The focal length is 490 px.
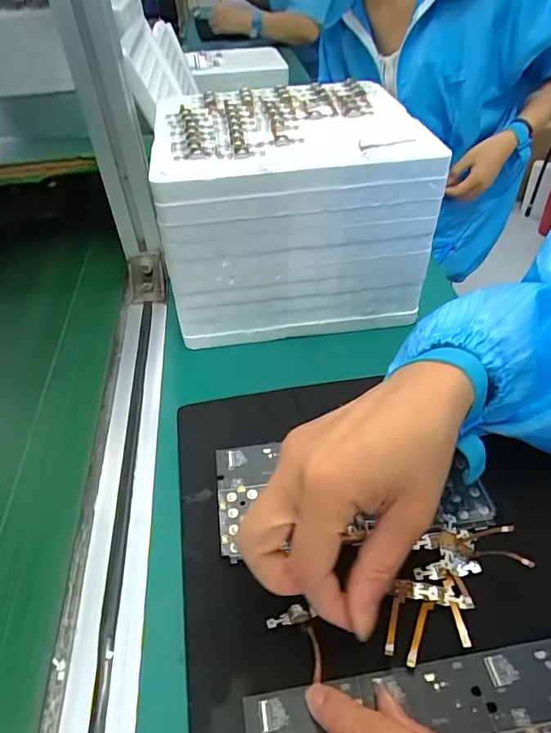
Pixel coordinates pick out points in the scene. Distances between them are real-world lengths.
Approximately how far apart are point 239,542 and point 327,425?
70mm

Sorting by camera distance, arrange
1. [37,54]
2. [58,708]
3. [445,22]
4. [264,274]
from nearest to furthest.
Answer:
[58,708] < [264,274] < [37,54] < [445,22]

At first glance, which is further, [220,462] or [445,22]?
[445,22]

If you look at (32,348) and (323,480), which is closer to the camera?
(323,480)

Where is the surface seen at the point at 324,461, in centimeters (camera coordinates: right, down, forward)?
(2.2, 4.2, 21.6)

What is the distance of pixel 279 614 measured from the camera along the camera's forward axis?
0.840 feet

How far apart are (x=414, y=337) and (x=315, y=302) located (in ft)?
0.485

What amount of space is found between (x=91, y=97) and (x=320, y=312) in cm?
26.5

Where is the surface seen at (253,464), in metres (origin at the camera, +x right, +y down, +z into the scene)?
(-0.014, 0.065, 0.323)

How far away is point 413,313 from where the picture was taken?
0.464 metres

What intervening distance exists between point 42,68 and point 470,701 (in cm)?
83.7

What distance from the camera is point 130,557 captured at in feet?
1.023

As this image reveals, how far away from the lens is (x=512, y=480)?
0.999 feet

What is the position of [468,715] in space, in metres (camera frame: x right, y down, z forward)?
(0.088, 0.160, 0.223)

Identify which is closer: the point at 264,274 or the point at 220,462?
the point at 220,462

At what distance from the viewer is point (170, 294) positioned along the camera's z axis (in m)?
0.409

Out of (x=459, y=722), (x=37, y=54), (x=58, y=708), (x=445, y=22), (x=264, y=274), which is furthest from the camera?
(x=445, y=22)

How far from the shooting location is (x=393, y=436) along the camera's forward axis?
0.730ft

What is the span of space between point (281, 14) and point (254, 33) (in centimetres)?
25.2

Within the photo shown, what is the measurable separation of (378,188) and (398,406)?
0.201 meters

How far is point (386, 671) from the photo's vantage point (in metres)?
0.237

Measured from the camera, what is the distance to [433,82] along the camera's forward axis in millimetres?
824

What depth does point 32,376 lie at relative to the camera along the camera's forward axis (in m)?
0.714
